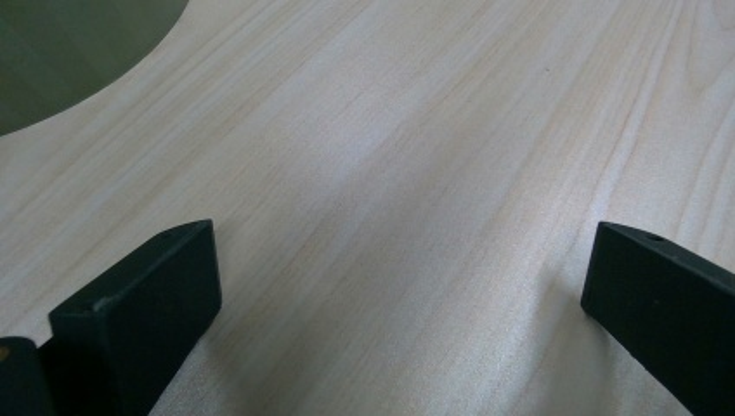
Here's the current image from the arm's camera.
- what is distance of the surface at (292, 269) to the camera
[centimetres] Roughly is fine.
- It's about 10 cm away.
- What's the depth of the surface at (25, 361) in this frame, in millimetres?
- Depth: 46 mm.
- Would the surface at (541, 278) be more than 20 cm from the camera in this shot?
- no
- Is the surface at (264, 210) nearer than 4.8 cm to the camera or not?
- no
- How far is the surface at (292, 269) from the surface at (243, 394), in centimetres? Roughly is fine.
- The distance is about 3 cm.
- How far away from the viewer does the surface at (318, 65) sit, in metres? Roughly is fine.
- About 0.14 m from the camera.
